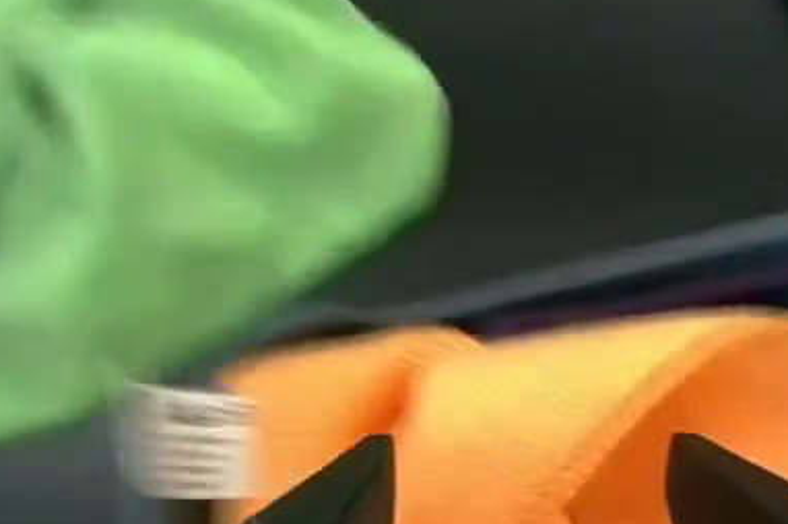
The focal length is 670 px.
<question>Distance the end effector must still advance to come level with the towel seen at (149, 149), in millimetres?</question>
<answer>About 138 millimetres, forward only.</answer>
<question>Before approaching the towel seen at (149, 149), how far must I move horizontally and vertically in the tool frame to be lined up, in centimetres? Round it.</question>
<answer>You'd move 13 centimetres to the left and 4 centimetres up.</answer>
